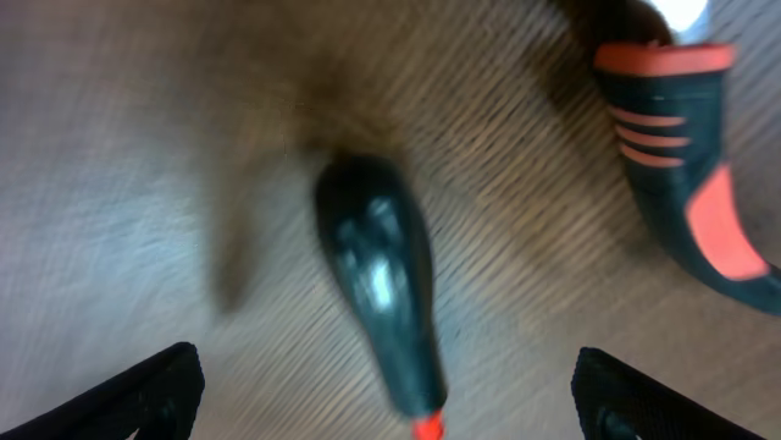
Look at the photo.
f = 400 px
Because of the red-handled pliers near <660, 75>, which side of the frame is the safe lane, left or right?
left
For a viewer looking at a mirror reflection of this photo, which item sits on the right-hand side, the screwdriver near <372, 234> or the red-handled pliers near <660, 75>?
the screwdriver
